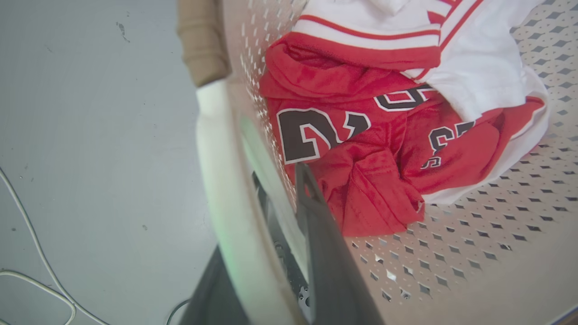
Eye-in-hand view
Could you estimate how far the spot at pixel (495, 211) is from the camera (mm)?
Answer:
208 mm.
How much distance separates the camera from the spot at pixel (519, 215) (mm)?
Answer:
194 mm.
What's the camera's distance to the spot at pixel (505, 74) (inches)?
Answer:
8.3 in.
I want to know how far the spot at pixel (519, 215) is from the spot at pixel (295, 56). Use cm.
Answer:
25.1 cm.
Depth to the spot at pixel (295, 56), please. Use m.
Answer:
0.186 m.
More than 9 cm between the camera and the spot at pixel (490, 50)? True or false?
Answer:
True.
